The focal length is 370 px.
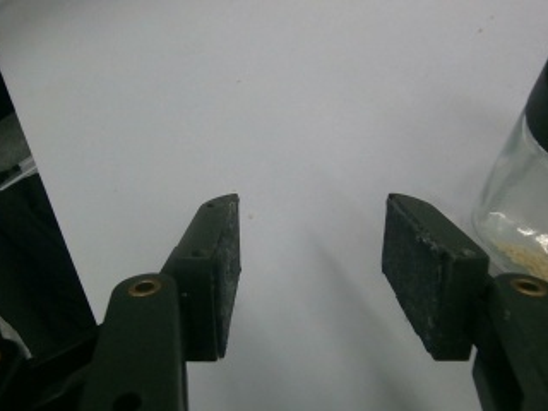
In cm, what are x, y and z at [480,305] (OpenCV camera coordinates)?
(3.9, 1.9, 6.9)

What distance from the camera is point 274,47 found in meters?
0.226

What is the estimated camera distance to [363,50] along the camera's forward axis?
20.7cm

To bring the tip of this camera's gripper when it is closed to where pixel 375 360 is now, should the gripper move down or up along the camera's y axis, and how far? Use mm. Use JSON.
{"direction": "down", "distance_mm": 52}

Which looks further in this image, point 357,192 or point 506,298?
point 357,192

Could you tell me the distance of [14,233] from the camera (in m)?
0.237

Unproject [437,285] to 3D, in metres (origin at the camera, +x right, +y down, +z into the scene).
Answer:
(0.032, 0.016, 0.072)

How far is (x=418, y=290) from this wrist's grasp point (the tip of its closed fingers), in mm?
39

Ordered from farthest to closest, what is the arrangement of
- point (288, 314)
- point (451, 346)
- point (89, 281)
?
1. point (89, 281)
2. point (288, 314)
3. point (451, 346)

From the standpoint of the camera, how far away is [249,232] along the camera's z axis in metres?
0.175

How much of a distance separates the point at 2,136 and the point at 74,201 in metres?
1.393

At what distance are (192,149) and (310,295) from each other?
0.104 metres

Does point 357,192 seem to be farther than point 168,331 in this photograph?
Yes

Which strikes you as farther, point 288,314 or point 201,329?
point 288,314

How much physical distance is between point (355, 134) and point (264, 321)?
9.9cm

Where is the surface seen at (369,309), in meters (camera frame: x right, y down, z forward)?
(0.038, 0.041, 0.147)

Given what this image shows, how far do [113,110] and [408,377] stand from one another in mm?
220

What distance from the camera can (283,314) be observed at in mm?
155

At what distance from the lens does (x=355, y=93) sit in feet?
0.639

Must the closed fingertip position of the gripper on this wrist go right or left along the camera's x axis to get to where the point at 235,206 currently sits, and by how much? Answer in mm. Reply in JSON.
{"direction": "left", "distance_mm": 23}

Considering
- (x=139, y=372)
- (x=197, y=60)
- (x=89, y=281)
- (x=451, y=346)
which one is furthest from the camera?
(x=197, y=60)

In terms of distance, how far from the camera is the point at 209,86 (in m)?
0.225

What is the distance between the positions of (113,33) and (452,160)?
0.250m

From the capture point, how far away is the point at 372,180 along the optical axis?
6.71 inches

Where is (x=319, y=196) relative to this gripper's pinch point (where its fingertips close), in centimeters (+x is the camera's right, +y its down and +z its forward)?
(1.0, -1.1, 6.2)

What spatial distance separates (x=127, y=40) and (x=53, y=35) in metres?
0.075

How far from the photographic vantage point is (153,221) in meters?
0.192
